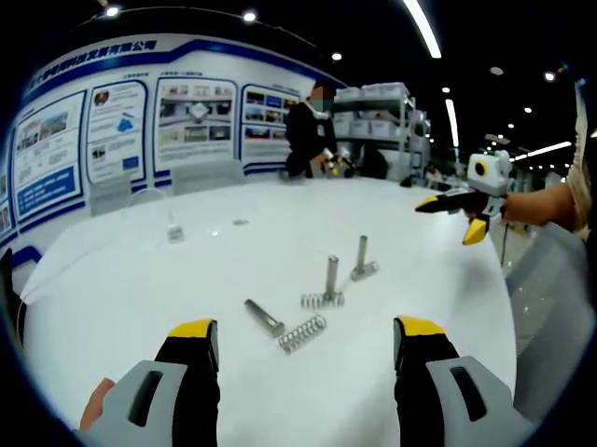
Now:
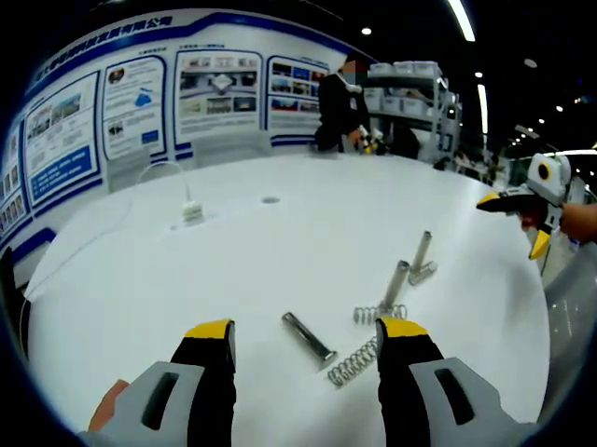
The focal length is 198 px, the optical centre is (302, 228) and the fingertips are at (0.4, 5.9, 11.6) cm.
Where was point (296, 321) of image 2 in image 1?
[254, 305]
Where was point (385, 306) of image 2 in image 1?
[327, 294]
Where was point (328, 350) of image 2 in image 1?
[277, 323]
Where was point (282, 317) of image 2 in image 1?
[243, 302]
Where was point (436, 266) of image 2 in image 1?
[378, 265]
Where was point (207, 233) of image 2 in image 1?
[186, 249]
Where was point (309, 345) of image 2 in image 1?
[263, 320]
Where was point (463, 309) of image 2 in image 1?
[403, 297]
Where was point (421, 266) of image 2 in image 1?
[363, 265]
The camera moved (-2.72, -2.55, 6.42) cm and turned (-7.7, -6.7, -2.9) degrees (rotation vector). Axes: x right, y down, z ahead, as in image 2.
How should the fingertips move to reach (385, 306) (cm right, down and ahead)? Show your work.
Match in image 1: (327, 294)
Lens distortion: too large to triangulate
Depth ≈ 17.2 cm
Right of the camera ≈ 8.2 cm
Down from the camera ≈ 7.7 cm
From the fingertips = (right, down, depth) - fingertips = (8.2, 7.7, 17.2) - (0.4, 5.9, 11.6) = (7.8, 1.8, 5.6) cm
Would the fingertips close on that exact spot? no
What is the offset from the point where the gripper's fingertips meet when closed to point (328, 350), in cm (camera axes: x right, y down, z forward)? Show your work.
Match in image 1: (277, 323)
Lens distortion: too large to triangulate
Depth ≈ 12.5 cm
Right of the camera ≈ 1.9 cm
Down from the camera ≈ 9.0 cm
From the fingertips = (right, down, depth) - fingertips = (1.9, 9.0, 12.5) - (0.4, 5.9, 11.6) = (1.5, 3.1, 0.9) cm
Would the fingertips close on that exact spot? no
